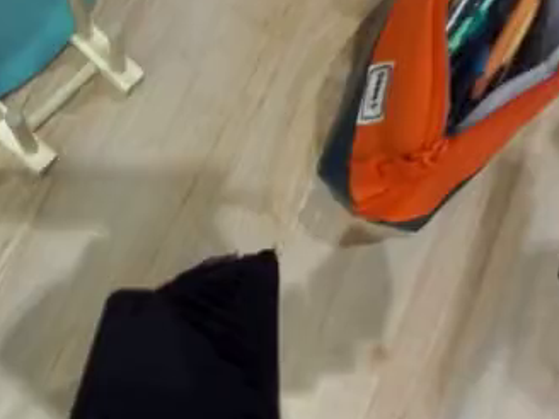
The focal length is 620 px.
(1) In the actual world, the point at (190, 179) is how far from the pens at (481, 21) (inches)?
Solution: Around 8.2 inches.
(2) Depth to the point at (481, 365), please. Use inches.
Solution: The camera is 16.0 inches from the point at (481, 365).
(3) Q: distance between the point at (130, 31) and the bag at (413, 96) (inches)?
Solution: Around 6.8 inches.
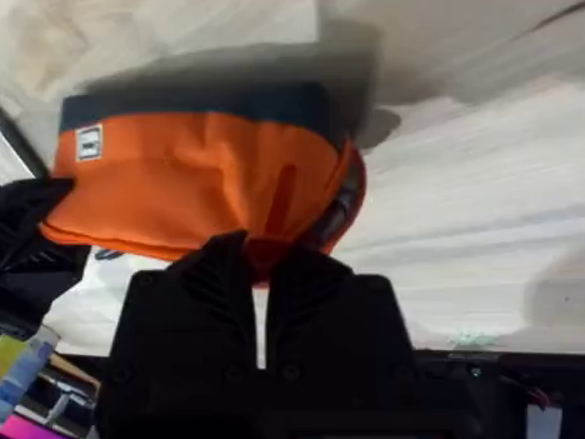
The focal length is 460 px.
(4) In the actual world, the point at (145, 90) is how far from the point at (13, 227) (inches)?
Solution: Around 5.1 inches.
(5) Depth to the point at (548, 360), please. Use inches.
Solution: The camera is 15.0 inches from the point at (548, 360).
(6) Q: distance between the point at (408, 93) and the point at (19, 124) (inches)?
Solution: Around 12.8 inches.
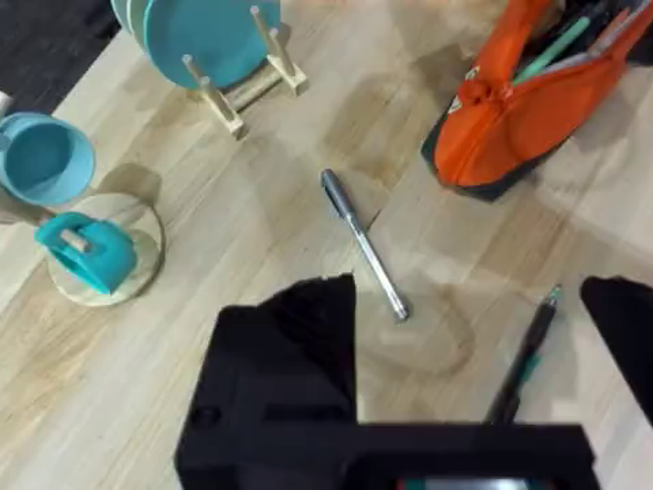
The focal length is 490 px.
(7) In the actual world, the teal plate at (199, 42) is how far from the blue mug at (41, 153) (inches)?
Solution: Around 5.9 inches.
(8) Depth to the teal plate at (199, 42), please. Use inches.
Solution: The camera is 16.0 inches from the teal plate at (199, 42).
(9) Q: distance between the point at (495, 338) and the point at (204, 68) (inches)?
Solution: Around 12.8 inches.
